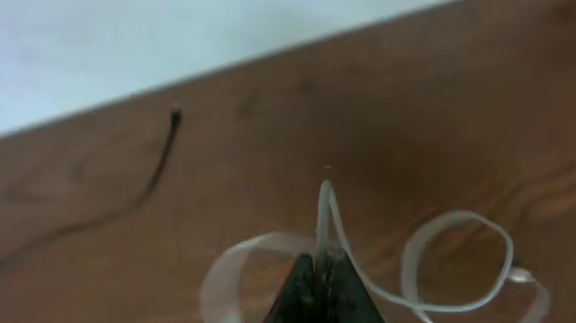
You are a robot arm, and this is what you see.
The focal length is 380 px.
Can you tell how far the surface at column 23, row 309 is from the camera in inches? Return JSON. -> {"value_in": 17.5}
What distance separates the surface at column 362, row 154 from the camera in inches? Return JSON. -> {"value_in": 18.4}
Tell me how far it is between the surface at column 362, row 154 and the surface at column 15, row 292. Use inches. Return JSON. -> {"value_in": 17.3}
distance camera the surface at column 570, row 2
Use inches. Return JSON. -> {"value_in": 20.8}
